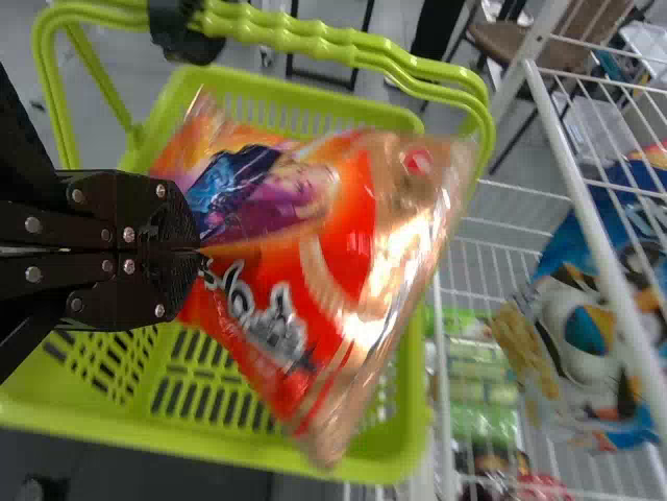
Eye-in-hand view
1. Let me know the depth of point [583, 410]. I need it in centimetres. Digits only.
40.3
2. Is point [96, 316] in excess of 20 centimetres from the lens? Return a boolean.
False
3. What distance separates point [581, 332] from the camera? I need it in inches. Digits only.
16.3
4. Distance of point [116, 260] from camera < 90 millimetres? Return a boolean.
False
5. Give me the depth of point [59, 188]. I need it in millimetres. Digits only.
108
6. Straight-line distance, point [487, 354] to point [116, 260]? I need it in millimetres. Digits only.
705
